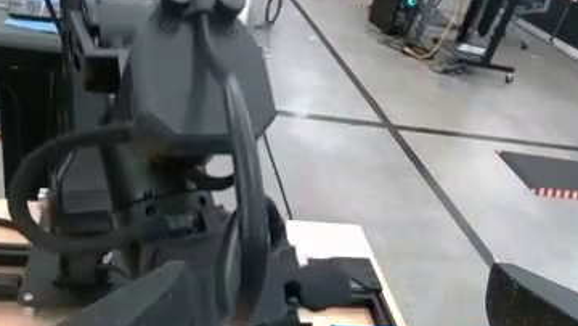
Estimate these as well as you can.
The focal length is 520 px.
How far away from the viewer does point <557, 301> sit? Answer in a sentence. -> From the lens, point <557, 301> is about 8 cm away.
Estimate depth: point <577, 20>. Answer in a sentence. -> The camera sees point <577, 20> at a depth of 607 cm.
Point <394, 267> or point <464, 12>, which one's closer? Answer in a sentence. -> Of point <394, 267> and point <464, 12>, the one nearer the lens is point <394, 267>.
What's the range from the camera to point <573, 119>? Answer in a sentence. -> From the lens, point <573, 119> is about 441 cm away.
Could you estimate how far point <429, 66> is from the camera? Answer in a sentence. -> From the viewpoint of this photo, point <429, 66> is 466 cm away.
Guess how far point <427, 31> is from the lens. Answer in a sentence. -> Along the camera's viewing axis, point <427, 31> is 516 cm out.
